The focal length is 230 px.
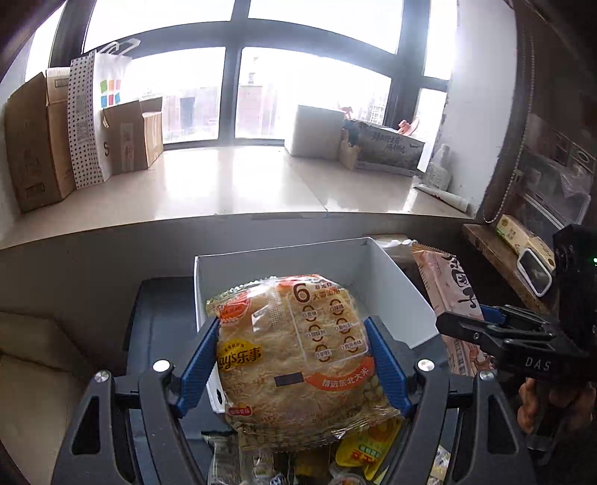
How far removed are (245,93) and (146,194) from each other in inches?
22.38

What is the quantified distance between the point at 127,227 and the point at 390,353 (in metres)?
0.415

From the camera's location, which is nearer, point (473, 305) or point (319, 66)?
point (473, 305)

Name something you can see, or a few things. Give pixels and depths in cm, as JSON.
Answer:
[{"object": "white box", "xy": [392, 284], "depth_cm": 34.2}, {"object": "yellow packet", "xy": [368, 446], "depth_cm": 20.0}, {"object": "round rice cracker pack", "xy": [295, 358], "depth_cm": 9.2}]

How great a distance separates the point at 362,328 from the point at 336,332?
0.014 meters

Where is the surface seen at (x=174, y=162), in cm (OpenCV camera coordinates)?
(-35.7, -28.3, 57.1)

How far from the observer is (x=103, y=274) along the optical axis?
0.350 metres

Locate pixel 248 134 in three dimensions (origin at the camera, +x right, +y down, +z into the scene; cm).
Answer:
(-18.0, -48.6, 79.8)

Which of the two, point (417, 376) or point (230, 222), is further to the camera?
point (230, 222)

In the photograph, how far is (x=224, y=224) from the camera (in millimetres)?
377

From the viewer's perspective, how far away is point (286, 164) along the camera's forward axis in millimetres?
621

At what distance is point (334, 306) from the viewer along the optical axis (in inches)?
4.22

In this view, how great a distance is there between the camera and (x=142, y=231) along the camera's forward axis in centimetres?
33.4

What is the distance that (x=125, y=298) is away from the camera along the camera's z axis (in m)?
0.404

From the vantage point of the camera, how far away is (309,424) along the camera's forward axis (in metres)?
0.084

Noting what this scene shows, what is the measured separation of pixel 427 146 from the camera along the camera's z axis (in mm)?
744

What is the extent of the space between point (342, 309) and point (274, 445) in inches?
3.07

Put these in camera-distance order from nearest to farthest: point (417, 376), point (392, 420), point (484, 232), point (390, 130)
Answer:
1. point (417, 376)
2. point (392, 420)
3. point (484, 232)
4. point (390, 130)
